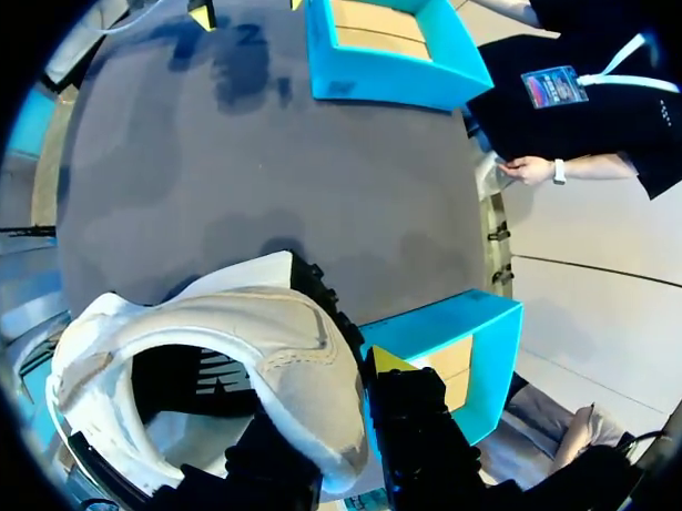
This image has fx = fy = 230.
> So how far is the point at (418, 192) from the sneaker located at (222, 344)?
0.409 m
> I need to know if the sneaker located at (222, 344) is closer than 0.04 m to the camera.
no
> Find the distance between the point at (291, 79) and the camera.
0.324 m
